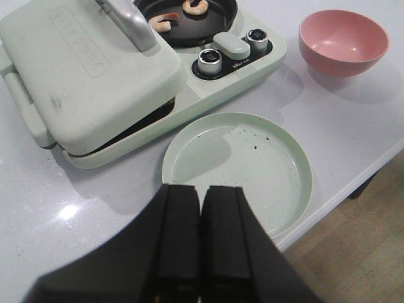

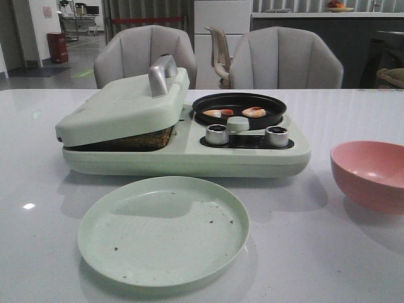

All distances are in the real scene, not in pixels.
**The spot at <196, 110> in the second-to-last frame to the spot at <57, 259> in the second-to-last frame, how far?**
23.7 cm

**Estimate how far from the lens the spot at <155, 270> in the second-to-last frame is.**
7.2 cm

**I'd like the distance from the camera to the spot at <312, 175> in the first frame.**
38.0 cm

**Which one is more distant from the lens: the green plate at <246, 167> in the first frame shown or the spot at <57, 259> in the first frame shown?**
The green plate at <246, 167> in the first frame shown

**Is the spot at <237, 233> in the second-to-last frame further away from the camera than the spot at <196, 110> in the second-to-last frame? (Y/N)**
N

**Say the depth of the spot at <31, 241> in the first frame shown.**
35.2 cm

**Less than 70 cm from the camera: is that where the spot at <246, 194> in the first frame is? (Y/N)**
Y

